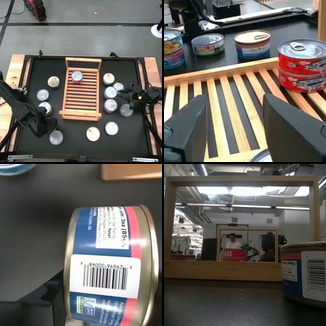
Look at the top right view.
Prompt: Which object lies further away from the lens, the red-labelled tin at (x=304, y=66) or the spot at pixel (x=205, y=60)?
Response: the spot at pixel (x=205, y=60)

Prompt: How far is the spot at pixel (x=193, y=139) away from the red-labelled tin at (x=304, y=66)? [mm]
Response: 340 mm

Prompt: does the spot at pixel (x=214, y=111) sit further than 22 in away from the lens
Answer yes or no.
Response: no

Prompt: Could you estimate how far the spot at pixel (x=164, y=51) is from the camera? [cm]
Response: 52.5 cm

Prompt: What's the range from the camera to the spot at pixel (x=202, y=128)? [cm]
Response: 8.7 cm

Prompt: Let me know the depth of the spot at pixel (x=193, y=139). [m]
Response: 0.073 m

